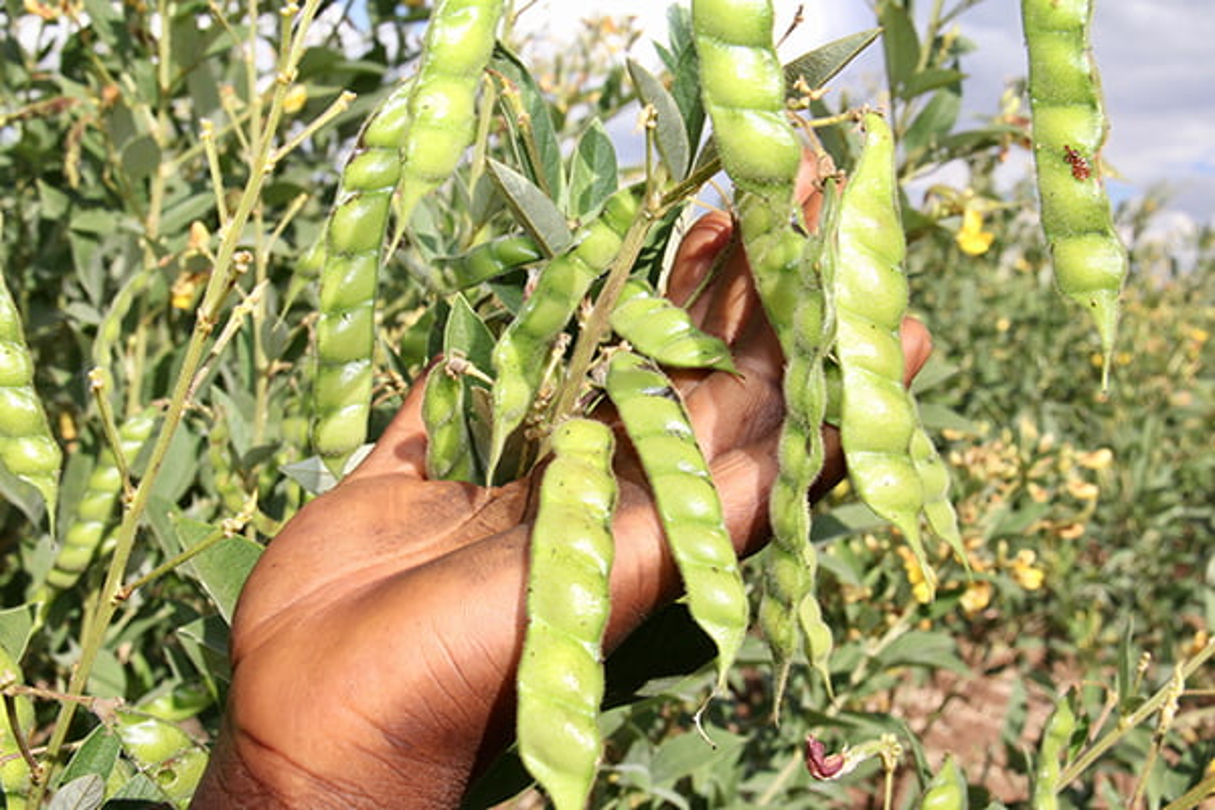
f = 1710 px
Given the green pigeon pea pod located at column 792, row 491 and the green leaf located at column 535, row 128, return the one farther from the camera.
Options: the green leaf | the green pigeon pea pod
the green leaf
From end to end, how long is the curved green pod located at column 877, row 341?
Options: 0.185 meters | 0.089 meters
0.089 meters
From where this photo was taken, how far away is the curved green pod located at column 877, row 341?
Options: 0.323 meters | 0.209 meters | 0.501 meters | 0.777 meters
0.323 meters
How long is it, the green pigeon pea pod located at column 792, row 491?
Options: 0.199 meters | 0.424 meters | 0.044 meters | 0.094 meters
0.094 meters
Estimate the distance from the camera to the plant stem located at column 604, row 310.
Options: 0.192 meters | 0.106 meters | 0.059 meters | 0.348 meters
0.348 meters
